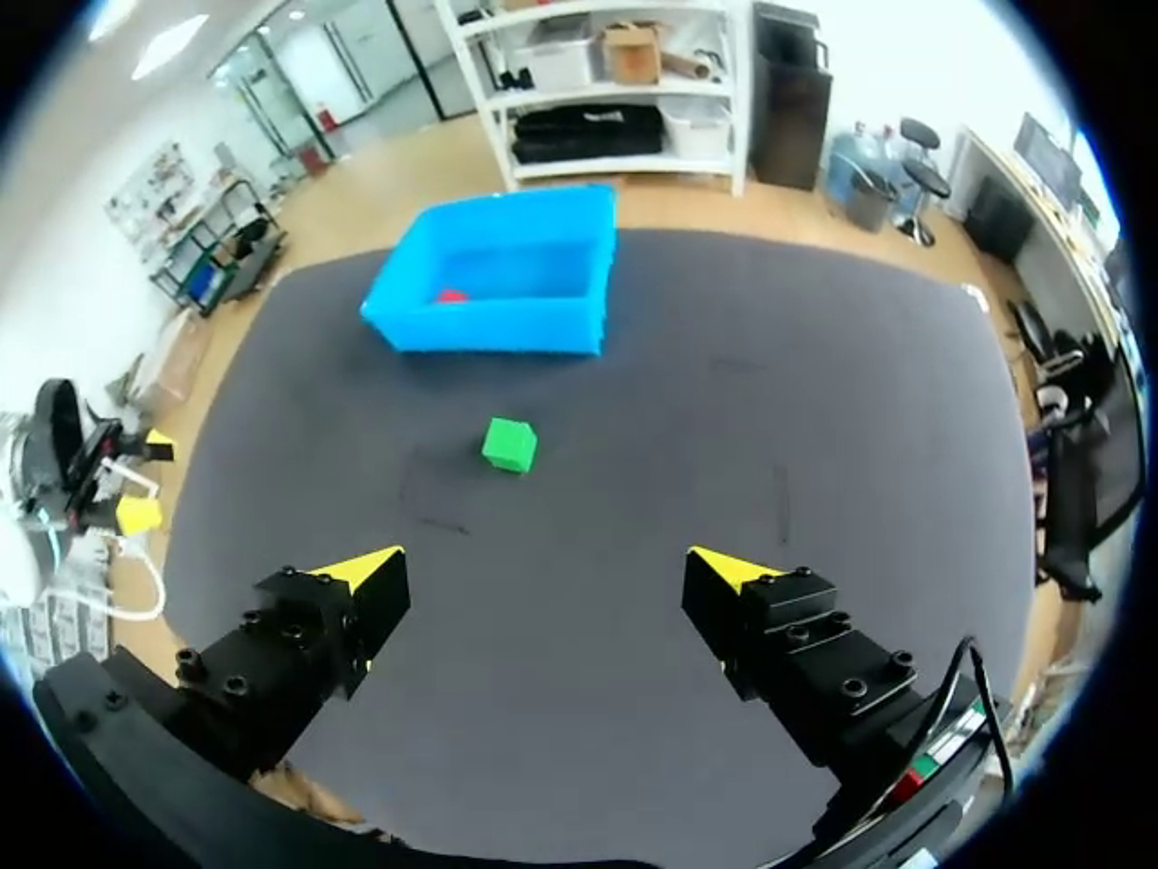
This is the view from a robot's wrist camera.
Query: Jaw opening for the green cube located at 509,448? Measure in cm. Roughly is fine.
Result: 4 cm
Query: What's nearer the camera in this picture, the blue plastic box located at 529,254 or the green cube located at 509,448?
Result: the green cube
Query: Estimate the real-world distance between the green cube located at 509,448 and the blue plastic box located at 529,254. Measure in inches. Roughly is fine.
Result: 10 in
